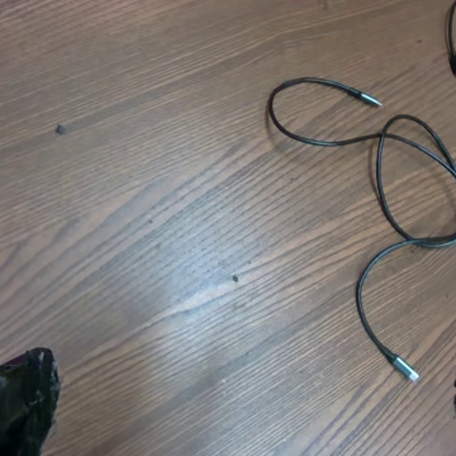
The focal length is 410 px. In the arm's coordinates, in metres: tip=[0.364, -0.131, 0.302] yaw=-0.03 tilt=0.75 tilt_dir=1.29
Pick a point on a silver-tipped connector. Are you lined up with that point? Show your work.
Silver-tipped connector: at (402, 365)
Going straight down, the gripper lands at: (185, 348)
Offset right in the image ≈ 0.225 m
Offset up in the image ≈ -0.016 m
Image right, in the arm's axes = (cos(yaw), sin(yaw)) = (cos(-0.03), sin(-0.03)) = (1.000, -0.030)
Image up, in the arm's axes = (-sin(yaw), cos(yaw)) = (0.030, 1.000)
Move = offset right × image right + offset up × image up = 0.225 × (1.000, -0.030) + (-0.016) × (0.030, 1.000) = (0.225, -0.023) m
Goal = tip + move = (0.364, -0.131) + (0.225, -0.023) = (0.589, -0.154) m
Length of the move = √(0.225² + (-0.023)²) = 0.226 m
Lined up (within 0.02 m)? 0.226 ≥ 0.02, so no
